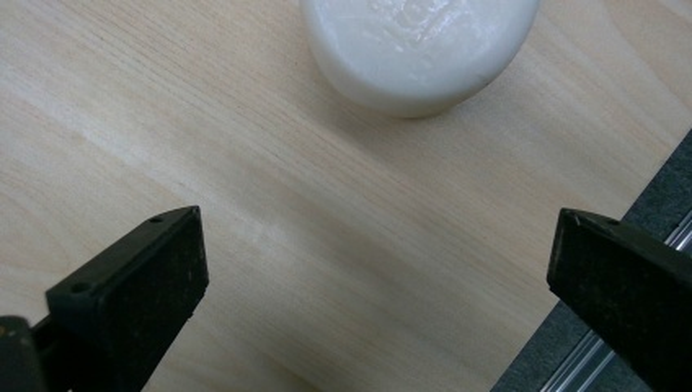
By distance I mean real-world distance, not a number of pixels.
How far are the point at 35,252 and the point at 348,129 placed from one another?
0.132 meters

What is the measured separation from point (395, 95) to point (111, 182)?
11.2cm

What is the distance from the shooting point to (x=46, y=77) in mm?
128

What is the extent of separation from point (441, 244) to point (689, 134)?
100mm

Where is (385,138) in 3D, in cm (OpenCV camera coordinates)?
(1.5, -2.1, 13.2)

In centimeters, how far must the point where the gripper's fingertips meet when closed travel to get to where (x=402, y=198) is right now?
2.7

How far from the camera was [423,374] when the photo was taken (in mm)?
146

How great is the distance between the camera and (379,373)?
0.146 metres

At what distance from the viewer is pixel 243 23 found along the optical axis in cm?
12.5

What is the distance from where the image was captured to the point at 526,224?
13.7 cm

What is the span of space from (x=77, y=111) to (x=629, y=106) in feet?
0.668

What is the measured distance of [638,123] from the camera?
13.1 centimetres

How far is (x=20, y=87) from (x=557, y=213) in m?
0.205

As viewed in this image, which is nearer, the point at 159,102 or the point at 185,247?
the point at 185,247

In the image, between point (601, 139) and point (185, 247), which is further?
point (601, 139)

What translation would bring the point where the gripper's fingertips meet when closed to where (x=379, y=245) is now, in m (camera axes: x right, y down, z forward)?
(0.004, 0.013, 0.026)

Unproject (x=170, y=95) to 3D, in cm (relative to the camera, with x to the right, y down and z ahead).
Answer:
(-6.4, -3.7, 12.9)

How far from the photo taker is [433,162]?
0.133m

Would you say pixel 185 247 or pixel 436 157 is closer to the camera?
pixel 185 247

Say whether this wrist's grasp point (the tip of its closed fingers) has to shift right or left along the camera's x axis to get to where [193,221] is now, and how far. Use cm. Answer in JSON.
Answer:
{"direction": "left", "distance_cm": 4.5}

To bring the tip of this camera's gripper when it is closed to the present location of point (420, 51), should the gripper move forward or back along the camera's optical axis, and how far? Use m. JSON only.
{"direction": "back", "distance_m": 0.021}

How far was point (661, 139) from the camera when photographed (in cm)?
13.1

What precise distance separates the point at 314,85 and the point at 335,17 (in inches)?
1.57

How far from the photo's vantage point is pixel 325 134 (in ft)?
0.432

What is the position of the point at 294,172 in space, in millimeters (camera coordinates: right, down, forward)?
(-19, -9, 134)
